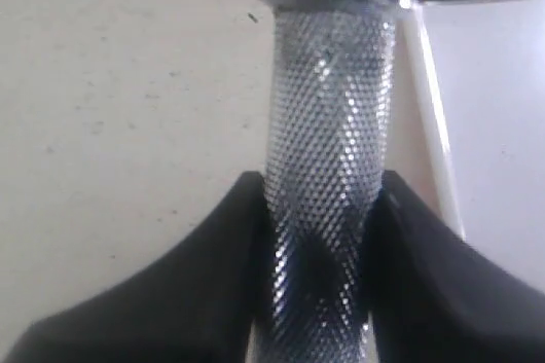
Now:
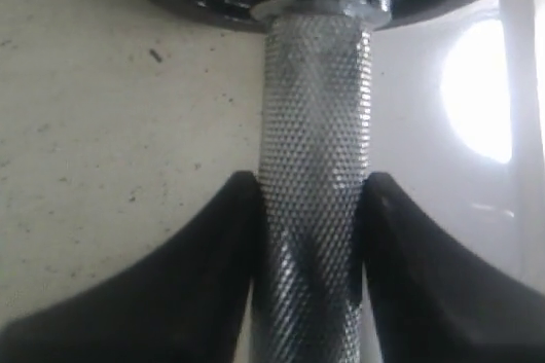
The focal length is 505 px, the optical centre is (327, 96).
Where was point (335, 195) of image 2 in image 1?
moved
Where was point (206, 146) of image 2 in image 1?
hidden
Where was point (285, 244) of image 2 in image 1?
moved
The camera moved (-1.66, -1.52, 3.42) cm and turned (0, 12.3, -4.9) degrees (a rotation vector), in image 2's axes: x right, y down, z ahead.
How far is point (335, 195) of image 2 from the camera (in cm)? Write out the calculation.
In image 1: it moved, so can't triangulate
Estimated depth ≈ 9.8 cm
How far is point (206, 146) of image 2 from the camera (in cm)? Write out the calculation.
In image 1: hidden, so can't triangulate
Estimated depth ≈ 15.4 cm
